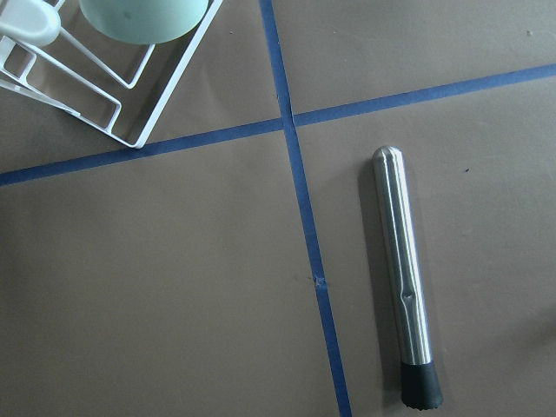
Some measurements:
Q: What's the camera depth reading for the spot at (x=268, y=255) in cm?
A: 33.5 cm
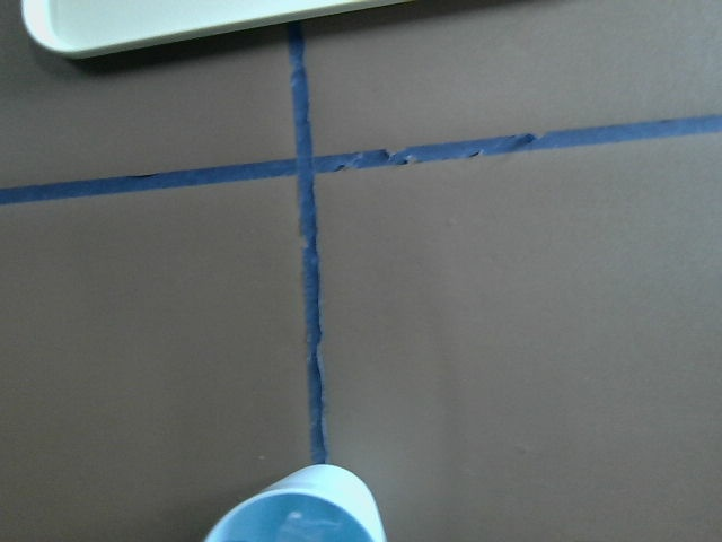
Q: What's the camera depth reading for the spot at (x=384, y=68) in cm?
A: 30.4 cm
